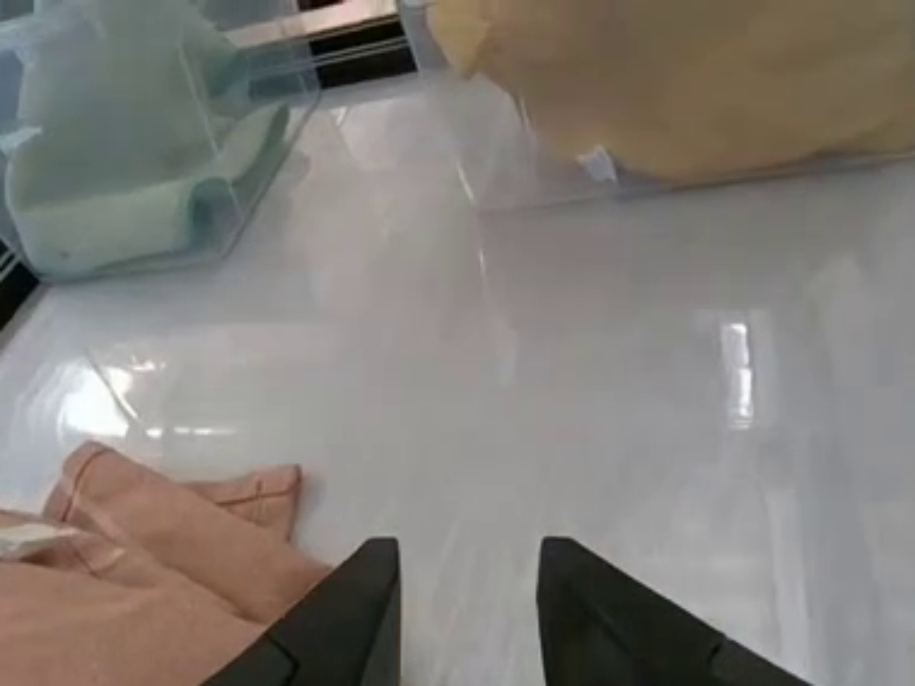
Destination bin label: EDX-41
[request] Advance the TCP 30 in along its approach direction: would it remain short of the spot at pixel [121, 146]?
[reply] No
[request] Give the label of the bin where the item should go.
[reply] The item should go in the bin labeled EDX-41.
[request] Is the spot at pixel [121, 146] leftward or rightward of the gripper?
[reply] left
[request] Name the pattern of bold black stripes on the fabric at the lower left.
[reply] No stripes; it's plain pinkish-brown.
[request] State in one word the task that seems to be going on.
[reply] Sorting
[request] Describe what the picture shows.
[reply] A dark two-fingered gripper hovers over a shiny pale surface with pinkish-brown fabric at the lower left and clear containers holding pale green and tan material along the top.
